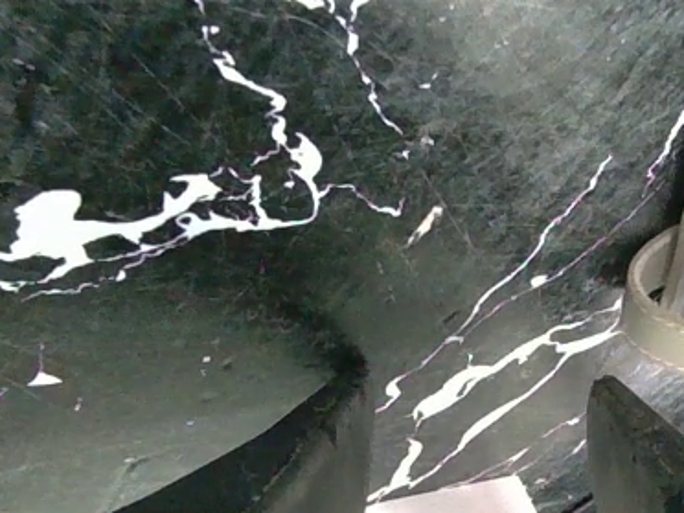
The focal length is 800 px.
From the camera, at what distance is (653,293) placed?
0.15 meters

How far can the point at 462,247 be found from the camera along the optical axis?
12.7 cm

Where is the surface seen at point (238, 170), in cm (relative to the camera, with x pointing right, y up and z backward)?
(-1.2, 1.0, -9.7)

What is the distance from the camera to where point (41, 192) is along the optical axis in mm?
90

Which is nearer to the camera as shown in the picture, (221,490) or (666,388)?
(221,490)

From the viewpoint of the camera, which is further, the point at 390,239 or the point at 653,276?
the point at 653,276

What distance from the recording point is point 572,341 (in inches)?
6.87

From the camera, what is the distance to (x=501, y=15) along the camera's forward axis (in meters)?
0.09

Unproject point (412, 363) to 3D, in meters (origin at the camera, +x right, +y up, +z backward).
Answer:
(0.014, -0.021, -0.152)

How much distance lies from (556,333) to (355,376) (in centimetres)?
5.2

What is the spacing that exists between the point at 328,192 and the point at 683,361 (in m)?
0.08

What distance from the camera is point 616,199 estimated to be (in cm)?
13.2

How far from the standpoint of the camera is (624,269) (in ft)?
0.51

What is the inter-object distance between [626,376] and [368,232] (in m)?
0.12

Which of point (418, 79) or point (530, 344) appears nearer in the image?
point (418, 79)

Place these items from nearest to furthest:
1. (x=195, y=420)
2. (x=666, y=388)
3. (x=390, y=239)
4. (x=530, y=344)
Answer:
1. (x=390, y=239)
2. (x=195, y=420)
3. (x=530, y=344)
4. (x=666, y=388)

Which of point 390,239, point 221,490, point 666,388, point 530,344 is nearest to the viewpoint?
point 221,490

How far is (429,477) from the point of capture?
210mm

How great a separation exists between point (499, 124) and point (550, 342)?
0.08 metres

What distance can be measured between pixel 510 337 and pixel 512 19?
0.08m

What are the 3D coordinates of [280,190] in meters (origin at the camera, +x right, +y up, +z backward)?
(-0.007, 0.008, -0.102)

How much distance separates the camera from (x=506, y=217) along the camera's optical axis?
0.12 metres

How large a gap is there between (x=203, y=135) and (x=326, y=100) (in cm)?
1.4
